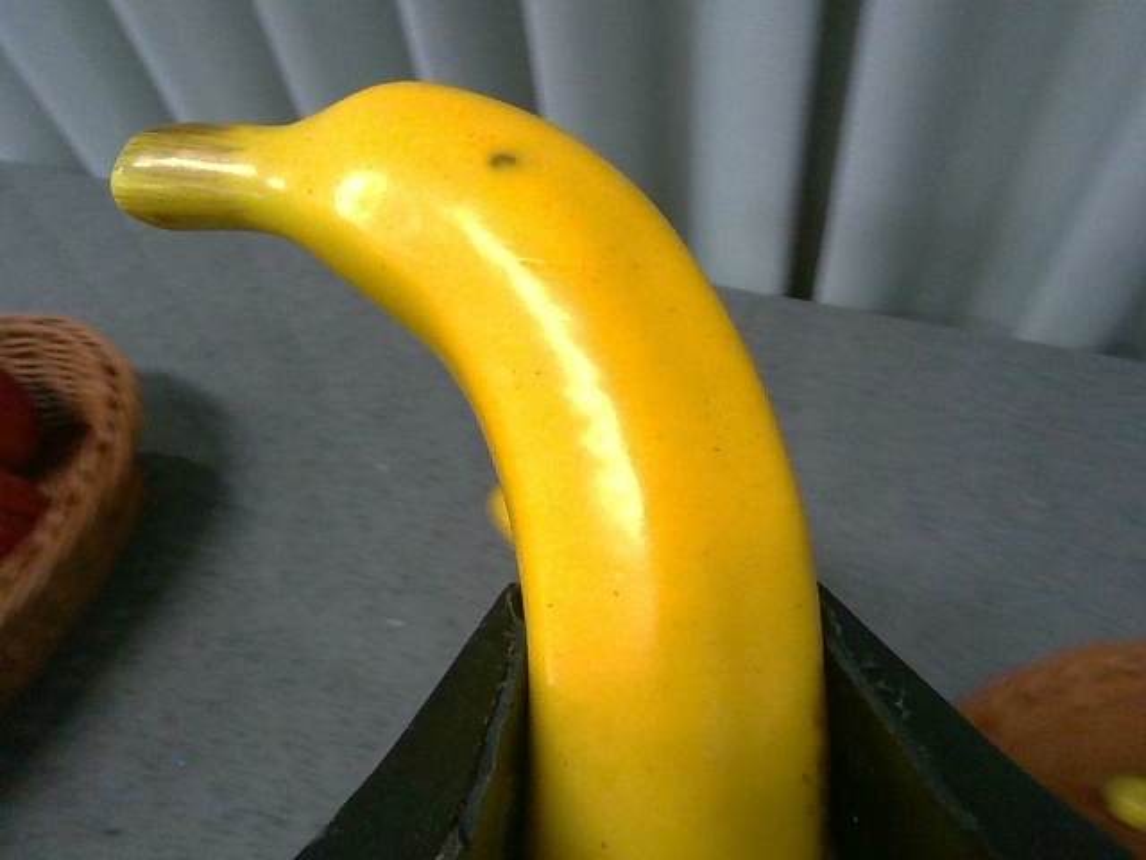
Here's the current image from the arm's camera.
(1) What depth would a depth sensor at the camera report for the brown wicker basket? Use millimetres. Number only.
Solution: 383
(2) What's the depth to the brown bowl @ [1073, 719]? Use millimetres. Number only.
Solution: 213
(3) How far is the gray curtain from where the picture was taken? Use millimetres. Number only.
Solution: 376
